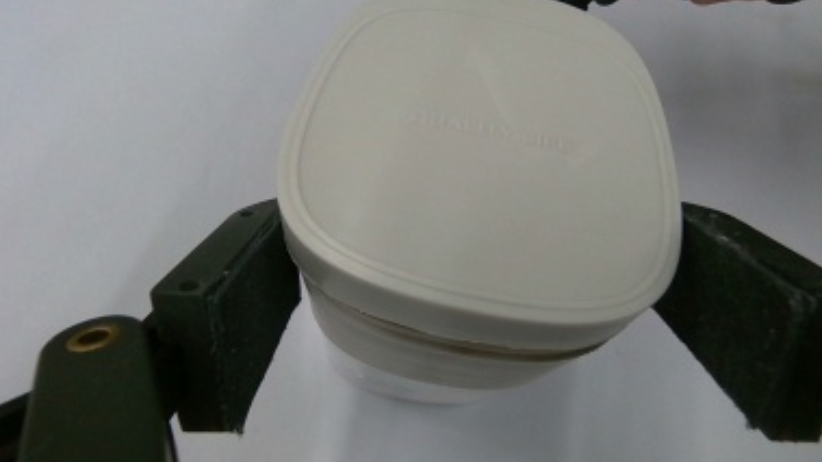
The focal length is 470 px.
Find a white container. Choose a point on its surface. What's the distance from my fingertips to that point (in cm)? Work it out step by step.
Where the fingertips would meet: at (469, 227), depth ≈ 11.2 cm
White container: at (480, 198), depth ≈ 7.8 cm
Ahead = object depth - fingertip depth = 7.8 - 11.2 = -3.4 cm
Right of the fingertips ≈ -0.1 cm
Down from the fingertips ≈ -0.5 cm
Distance = √(ahead² + right² + down²) = √((-3.4)² + (-0.1)² + (-0.5)²) = 3.4 cm
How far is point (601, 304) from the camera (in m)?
0.082
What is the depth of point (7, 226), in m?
0.191
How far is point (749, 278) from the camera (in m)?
0.075
